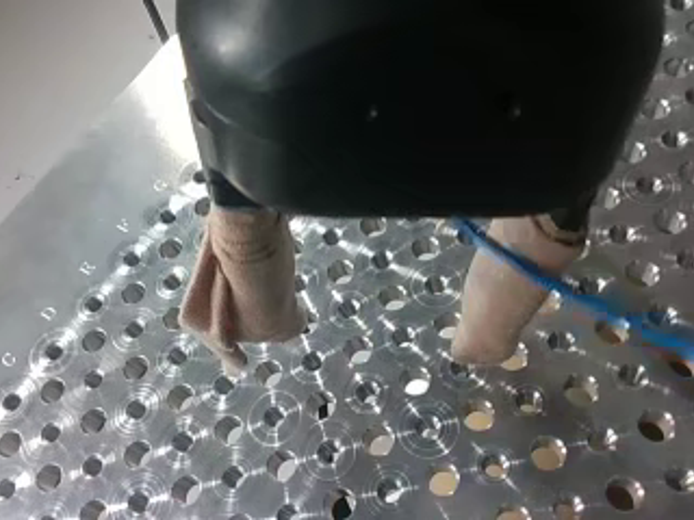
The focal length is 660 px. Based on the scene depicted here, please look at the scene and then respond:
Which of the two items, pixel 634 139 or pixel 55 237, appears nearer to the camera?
pixel 634 139

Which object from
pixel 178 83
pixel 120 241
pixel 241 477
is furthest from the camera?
pixel 178 83

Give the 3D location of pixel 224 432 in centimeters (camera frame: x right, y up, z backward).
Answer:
(-3.6, -5.1, -19.3)

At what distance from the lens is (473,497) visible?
0.557 feet

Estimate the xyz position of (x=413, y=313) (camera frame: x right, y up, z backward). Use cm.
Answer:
(2.0, -1.6, -20.0)

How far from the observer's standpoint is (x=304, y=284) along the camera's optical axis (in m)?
0.214

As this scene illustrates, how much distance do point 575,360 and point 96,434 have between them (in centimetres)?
14.4

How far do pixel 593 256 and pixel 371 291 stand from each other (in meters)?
0.067

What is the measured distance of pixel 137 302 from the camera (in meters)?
0.223

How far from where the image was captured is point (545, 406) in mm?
178

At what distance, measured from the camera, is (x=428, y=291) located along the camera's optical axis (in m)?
0.203

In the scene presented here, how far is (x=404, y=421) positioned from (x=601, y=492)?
5.3cm

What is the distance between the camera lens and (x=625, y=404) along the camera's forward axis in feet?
0.571

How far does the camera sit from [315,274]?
21.4 cm

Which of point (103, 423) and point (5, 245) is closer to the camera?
point (103, 423)

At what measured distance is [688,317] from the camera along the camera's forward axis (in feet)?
0.597

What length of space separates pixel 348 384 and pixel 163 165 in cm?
11.8

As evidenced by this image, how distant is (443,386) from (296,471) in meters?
0.048

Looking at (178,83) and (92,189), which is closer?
(92,189)

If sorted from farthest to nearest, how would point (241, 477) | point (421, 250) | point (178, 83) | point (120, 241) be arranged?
point (178, 83) → point (120, 241) → point (421, 250) → point (241, 477)

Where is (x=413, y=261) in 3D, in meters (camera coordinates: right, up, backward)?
(0.021, 0.000, -0.209)

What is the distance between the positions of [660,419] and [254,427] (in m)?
0.111

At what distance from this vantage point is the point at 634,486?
0.164 metres
